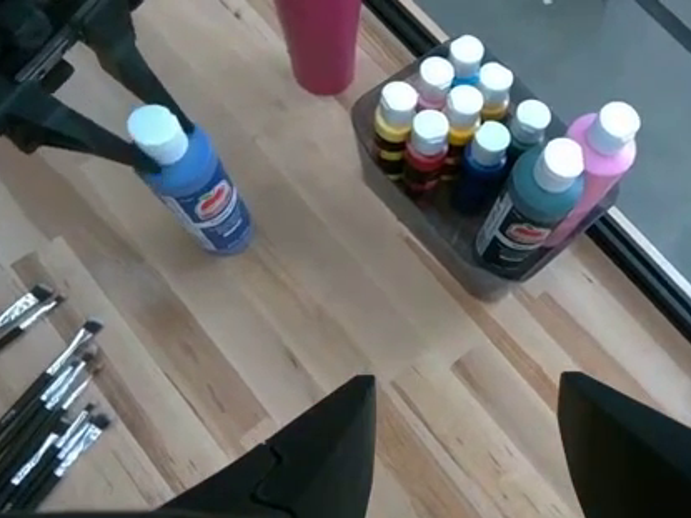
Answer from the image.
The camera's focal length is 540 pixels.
Which direction, right or left, gets the grey-blue paint bottle at pixel 190,184 over to the tall pink bottle at pixel 605,130?
right

Is the grey-blue paint bottle at pixel 190,184 wider than 0.03 metres in width? Answer yes or no.
yes

